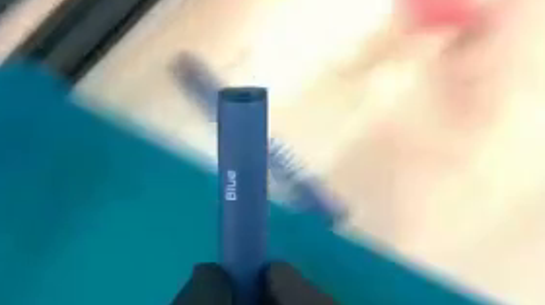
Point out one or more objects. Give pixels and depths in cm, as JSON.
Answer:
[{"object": "blue bin", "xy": [41, 294], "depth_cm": 22.8}, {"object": "blue pen", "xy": [240, 197], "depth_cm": 9.2}]

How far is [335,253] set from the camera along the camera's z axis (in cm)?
22.1

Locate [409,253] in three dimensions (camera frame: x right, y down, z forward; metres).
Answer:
(0.047, 0.036, 0.227)

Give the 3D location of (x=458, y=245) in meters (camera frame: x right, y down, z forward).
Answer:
(0.063, 0.033, 0.227)

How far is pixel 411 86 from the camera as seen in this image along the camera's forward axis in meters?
0.241

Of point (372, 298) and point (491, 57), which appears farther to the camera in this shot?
point (491, 57)

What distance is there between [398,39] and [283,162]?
0.063 m

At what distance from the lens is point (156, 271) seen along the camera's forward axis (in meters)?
0.228

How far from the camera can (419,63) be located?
243mm

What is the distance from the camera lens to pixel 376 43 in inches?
9.64

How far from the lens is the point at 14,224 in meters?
0.232

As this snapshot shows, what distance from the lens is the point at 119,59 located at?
246mm

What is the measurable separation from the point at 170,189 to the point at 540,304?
0.436ft

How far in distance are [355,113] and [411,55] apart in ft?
0.099

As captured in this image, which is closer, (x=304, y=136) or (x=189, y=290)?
(x=189, y=290)

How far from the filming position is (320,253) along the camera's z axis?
8.68 inches

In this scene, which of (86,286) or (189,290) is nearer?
(189,290)
